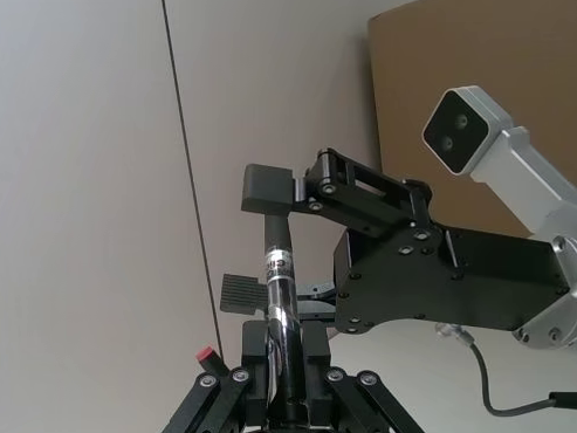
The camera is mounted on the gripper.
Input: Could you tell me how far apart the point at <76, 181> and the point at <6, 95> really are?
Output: Approx. 0.091 m.
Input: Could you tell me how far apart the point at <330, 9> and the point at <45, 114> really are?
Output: Approx. 0.512 m.
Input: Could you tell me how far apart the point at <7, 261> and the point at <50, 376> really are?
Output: Approx. 0.110 m.
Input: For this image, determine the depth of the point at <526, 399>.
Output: Approx. 0.498 m.
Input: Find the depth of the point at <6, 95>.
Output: Approx. 0.374 m.
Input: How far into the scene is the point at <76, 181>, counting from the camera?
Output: Approx. 0.420 m.
